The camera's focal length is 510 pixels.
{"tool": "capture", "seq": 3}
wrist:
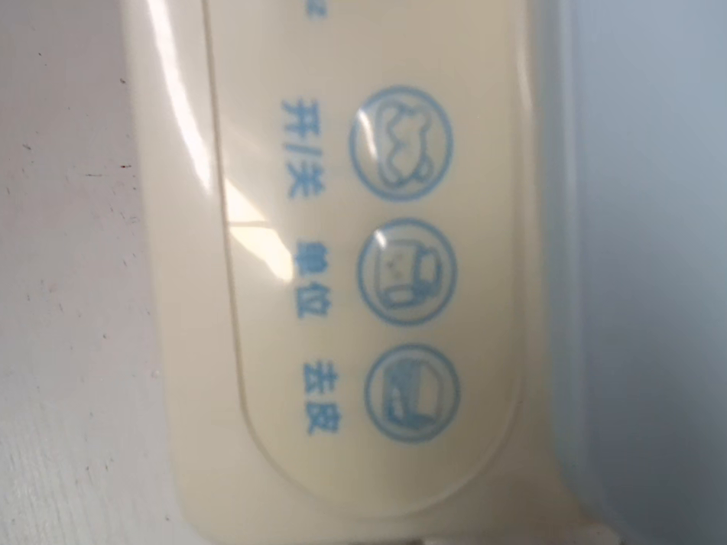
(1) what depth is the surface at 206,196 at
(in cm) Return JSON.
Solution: {"answer_cm": 7.1}
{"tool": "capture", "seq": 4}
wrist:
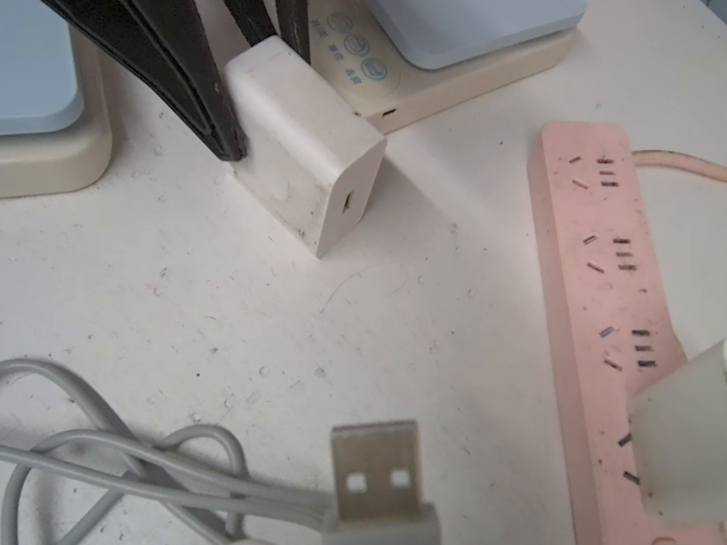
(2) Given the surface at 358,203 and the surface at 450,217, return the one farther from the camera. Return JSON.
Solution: {"answer": "surface at 450,217"}
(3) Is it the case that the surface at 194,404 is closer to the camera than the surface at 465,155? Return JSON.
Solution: {"answer": true}
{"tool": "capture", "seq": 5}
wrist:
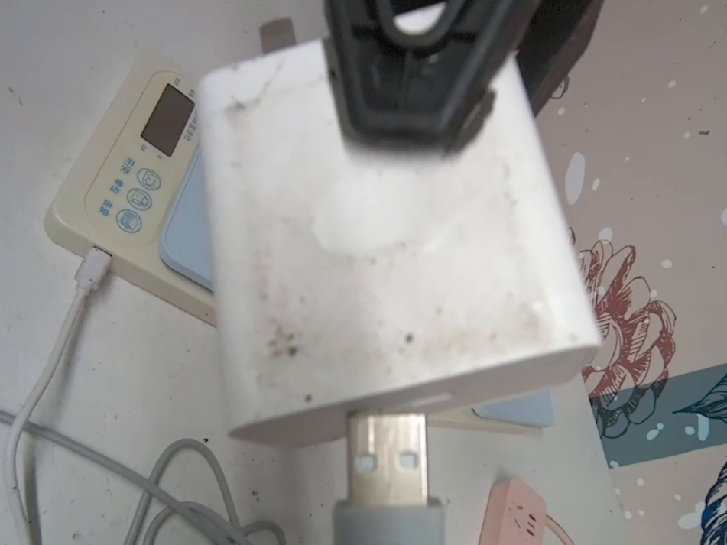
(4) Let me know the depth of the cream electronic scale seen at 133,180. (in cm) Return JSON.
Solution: {"answer_cm": 29.3}
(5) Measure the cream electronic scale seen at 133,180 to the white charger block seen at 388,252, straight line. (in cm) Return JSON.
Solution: {"answer_cm": 25.6}
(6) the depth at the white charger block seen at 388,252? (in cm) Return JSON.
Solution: {"answer_cm": 7.4}
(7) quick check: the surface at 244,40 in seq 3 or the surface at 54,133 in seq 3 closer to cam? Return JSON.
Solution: {"answer": "surface at 244,40 in seq 3"}
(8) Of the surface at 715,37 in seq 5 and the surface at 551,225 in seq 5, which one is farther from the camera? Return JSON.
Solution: {"answer": "surface at 715,37 in seq 5"}
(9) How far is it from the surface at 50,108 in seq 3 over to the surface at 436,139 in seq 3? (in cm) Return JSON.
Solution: {"answer_cm": 22.6}
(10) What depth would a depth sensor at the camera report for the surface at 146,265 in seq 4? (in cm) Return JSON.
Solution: {"answer_cm": 20.7}
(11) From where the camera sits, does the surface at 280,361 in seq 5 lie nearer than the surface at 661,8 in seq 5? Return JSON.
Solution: {"answer": true}
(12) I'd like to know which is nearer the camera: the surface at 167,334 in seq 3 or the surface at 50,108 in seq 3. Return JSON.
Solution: {"answer": "surface at 167,334 in seq 3"}
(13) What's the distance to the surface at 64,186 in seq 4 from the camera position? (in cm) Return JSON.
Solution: {"answer_cm": 21.0}
